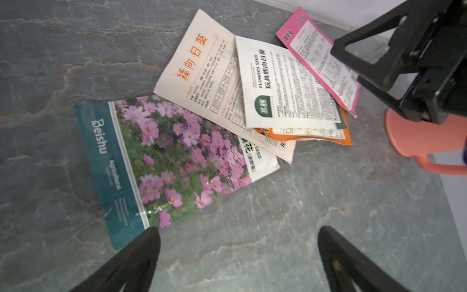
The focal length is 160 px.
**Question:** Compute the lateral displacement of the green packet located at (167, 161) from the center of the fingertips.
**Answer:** Should be 64 millimetres left.

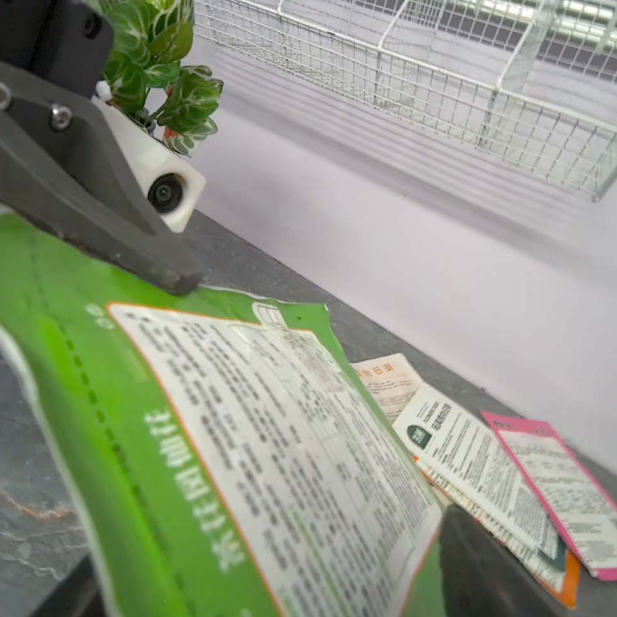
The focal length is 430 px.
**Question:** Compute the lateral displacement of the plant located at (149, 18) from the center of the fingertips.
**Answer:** Should be 112 millimetres left.

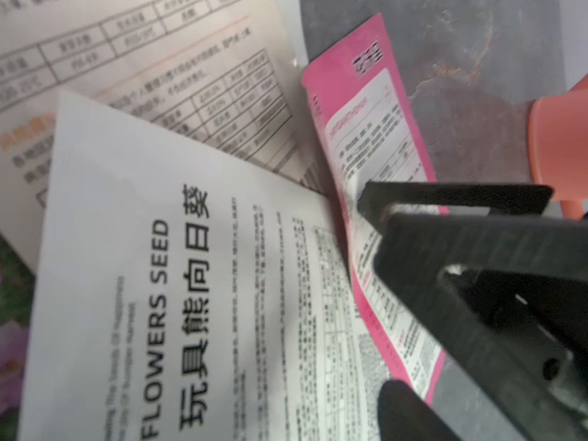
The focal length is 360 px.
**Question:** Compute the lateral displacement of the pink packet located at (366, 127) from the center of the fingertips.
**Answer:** Should be 58 millimetres right.

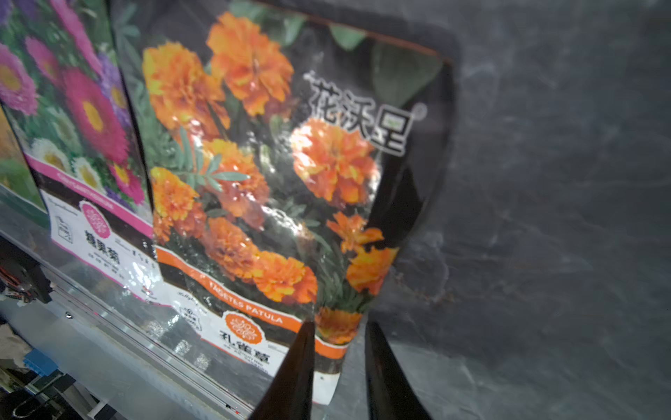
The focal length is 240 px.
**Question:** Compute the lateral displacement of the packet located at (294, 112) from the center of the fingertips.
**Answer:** Should be 12 millimetres left.

